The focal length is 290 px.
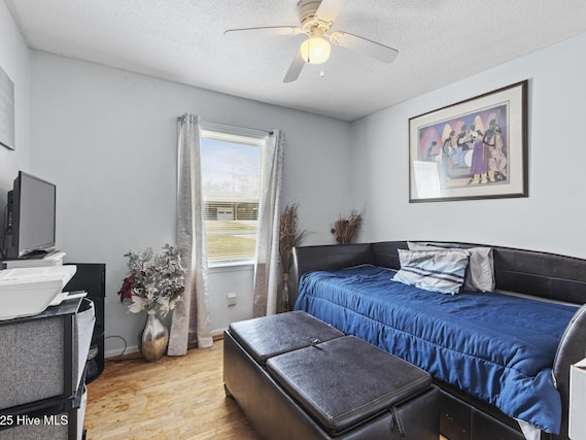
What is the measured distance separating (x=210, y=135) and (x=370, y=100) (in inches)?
70.1

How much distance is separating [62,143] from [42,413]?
2138mm

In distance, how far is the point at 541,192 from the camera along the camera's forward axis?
7.02ft

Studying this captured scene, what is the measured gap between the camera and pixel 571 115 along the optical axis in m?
1.97

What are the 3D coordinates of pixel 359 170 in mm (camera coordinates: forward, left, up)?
(3821, -887, 650)

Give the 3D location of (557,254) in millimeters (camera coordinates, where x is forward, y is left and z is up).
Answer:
(2049, -1926, -247)

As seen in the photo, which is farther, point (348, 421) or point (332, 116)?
point (332, 116)

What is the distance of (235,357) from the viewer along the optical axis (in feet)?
6.10

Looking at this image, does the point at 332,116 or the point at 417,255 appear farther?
the point at 332,116

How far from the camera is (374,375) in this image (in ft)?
4.41

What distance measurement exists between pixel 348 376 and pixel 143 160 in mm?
2496

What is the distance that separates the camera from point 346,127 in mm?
3992

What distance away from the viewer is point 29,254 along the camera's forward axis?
180cm

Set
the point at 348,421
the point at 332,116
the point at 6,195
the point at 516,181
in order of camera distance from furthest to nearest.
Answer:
the point at 332,116 > the point at 516,181 > the point at 6,195 > the point at 348,421

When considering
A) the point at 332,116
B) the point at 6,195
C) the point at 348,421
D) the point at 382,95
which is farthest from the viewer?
the point at 332,116

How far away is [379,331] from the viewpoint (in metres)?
2.03

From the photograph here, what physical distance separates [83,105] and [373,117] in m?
2.99

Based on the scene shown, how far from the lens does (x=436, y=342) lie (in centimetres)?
165

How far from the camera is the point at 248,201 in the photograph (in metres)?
3.29

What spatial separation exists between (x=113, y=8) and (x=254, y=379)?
235 cm

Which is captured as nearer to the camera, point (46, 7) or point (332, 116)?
point (46, 7)

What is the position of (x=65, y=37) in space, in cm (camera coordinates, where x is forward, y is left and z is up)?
(218, 163, 131)

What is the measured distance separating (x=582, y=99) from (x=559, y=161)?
1.38 ft
